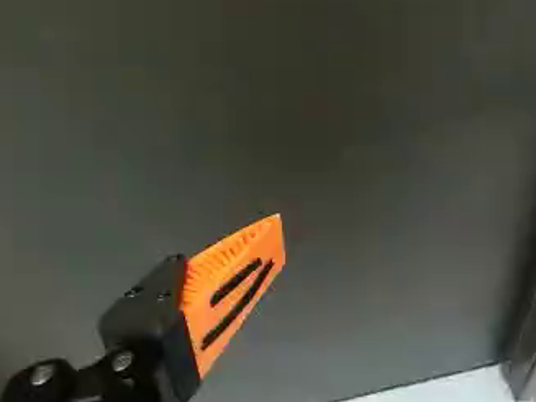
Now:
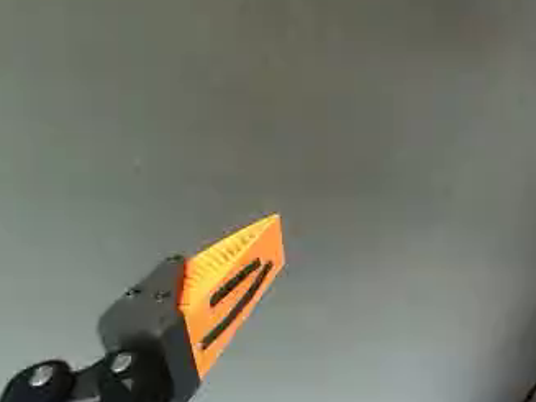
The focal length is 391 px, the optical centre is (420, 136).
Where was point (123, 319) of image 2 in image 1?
on the gripper
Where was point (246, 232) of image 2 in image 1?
on the gripper
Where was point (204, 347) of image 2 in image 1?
on the gripper
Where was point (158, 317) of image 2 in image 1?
on the gripper
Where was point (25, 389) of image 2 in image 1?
on the gripper
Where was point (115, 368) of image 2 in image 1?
on the gripper
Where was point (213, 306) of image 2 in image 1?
on the gripper
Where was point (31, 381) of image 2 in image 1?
on the gripper
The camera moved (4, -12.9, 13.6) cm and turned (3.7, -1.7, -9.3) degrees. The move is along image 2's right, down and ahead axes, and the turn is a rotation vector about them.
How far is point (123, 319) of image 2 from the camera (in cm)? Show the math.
Same point in image 1: it moves with the camera, so can't triangulate
Estimated depth ≈ 10.7 cm
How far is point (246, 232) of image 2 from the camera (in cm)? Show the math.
Same point in image 1: it moves with the camera, so can't triangulate
Estimated depth ≈ 16.1 cm
